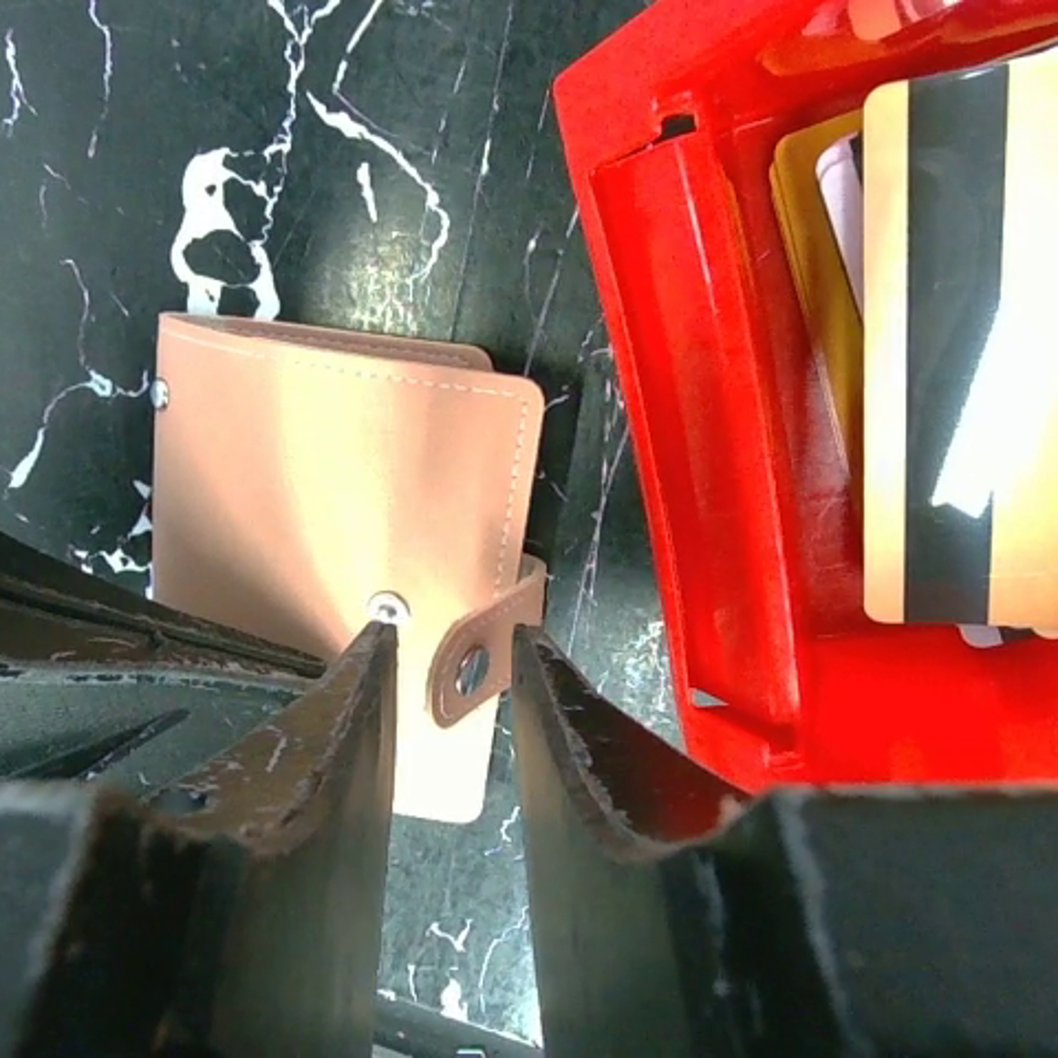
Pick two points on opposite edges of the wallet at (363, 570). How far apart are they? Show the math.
Actual size: about 8.6 cm
Edge pixels: (155, 559), (545, 581)
Size in pixels = sqrt((545 - 155)^2 + (581 - 559)^2) = 391 px
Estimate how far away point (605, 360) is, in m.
0.170
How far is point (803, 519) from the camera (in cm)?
16.7
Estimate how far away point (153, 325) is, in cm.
19.1
